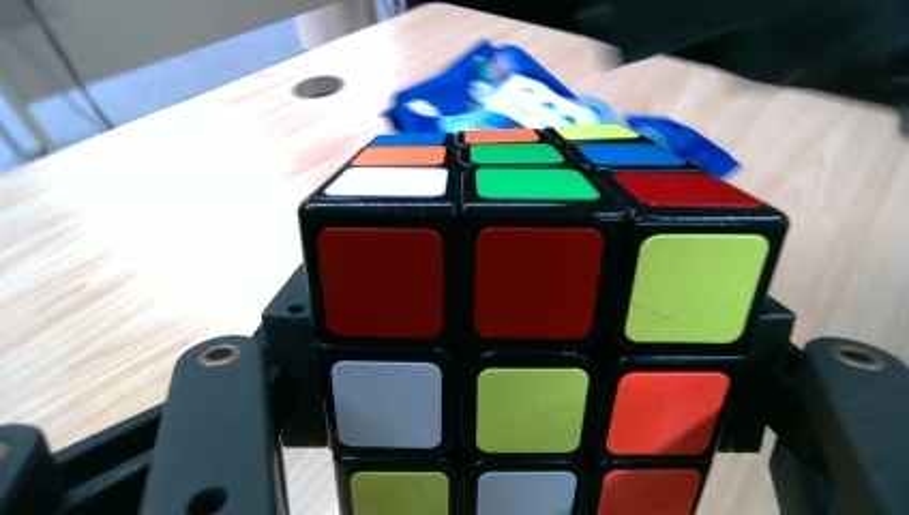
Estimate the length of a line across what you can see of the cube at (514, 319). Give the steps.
Real span ~ 6.4 cm
Edge pixels: (314, 319), (760, 319)
Apparent span = 760 - 314 = 446 px
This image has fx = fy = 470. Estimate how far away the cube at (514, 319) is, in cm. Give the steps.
Distance = focal length * real span / apparent span = 470 * 6.4 / 446 = 6.7 cm
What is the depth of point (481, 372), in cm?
7.0
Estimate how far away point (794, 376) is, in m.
0.072
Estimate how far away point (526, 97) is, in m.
0.301
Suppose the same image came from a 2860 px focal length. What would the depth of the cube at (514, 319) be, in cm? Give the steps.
Distance = focal length * real span / apparent span = 2860 * 6.4 / 446 = 41.0 cm
